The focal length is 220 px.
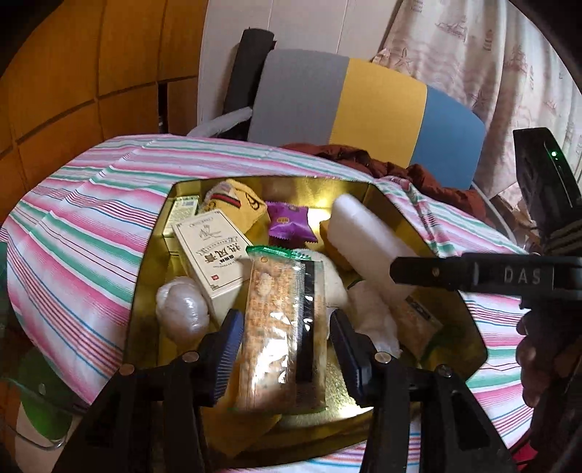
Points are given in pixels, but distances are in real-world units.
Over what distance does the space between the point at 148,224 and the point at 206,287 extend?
18.1 centimetres

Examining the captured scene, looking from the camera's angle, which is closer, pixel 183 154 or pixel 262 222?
pixel 262 222

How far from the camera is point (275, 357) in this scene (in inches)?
3.98

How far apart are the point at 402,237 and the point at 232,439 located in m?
0.269

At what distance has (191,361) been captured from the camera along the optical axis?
7.2 centimetres

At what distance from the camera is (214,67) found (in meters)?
0.951

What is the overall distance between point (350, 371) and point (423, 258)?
0.085 m

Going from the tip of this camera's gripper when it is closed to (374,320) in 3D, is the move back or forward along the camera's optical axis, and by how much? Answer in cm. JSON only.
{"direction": "forward", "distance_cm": 2.1}

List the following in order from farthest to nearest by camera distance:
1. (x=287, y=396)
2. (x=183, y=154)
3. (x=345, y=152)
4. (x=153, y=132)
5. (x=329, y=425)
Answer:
(x=153, y=132), (x=345, y=152), (x=183, y=154), (x=329, y=425), (x=287, y=396)

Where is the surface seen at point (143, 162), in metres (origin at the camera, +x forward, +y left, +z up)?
(0.380, 0.305, 0.198)

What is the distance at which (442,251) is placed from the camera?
0.295 metres

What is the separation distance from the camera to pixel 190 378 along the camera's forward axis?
0.211ft

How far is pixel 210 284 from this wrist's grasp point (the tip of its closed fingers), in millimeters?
53

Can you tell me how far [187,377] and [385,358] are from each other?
7.3 centimetres

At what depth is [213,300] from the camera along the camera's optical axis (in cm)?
13.7

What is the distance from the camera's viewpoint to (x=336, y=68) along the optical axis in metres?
0.702

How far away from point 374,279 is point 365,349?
0.097 metres

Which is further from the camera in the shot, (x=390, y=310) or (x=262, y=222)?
(x=262, y=222)

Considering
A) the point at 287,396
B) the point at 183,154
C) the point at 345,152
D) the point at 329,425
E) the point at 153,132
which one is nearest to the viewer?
the point at 287,396

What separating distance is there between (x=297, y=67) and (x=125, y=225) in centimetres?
96.1

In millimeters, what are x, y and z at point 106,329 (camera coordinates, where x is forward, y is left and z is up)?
(150, 166, -69)

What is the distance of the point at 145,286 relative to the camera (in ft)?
0.477

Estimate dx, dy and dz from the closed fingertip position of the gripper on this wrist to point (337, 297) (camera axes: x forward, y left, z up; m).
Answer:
(0.038, -0.040, 0.001)

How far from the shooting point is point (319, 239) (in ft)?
0.871

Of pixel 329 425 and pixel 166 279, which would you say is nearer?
pixel 329 425

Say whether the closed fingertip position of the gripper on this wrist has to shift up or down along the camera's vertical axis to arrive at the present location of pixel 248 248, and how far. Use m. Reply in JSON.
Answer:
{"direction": "up", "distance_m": 0.039}

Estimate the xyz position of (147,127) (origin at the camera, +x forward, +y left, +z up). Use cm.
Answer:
(80.8, 67.7, 61.9)
